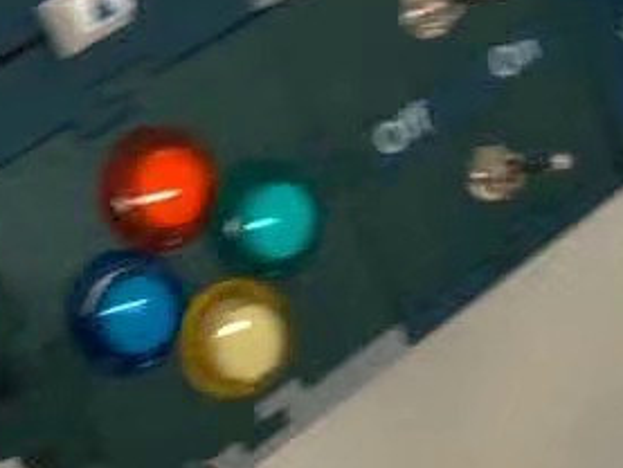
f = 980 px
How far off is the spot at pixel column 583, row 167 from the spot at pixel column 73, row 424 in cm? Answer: 18.7 cm
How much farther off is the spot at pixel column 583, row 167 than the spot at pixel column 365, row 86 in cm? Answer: 4.8 cm
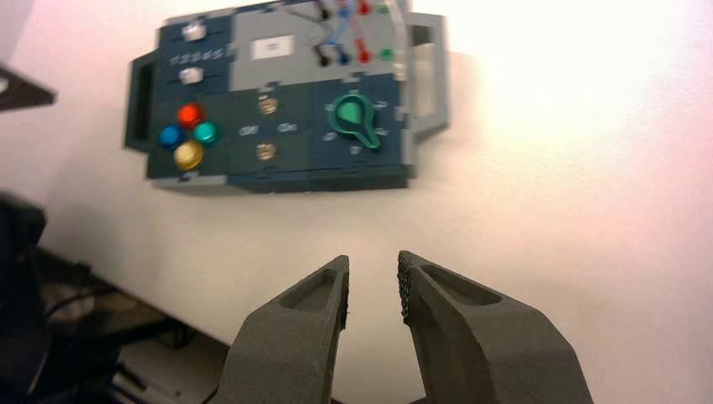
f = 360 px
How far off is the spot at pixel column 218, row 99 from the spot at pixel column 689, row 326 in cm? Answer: 55.9 cm
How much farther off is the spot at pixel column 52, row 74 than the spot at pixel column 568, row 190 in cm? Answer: 20.9 cm
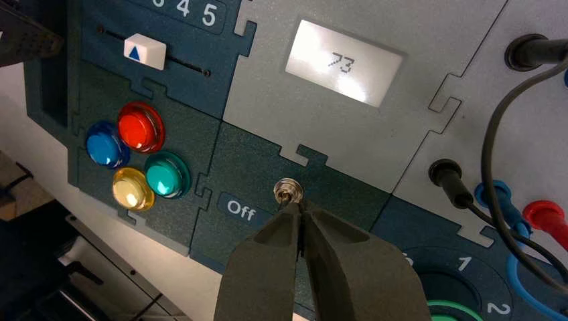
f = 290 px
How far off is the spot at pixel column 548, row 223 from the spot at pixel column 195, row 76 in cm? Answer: 18.1 cm
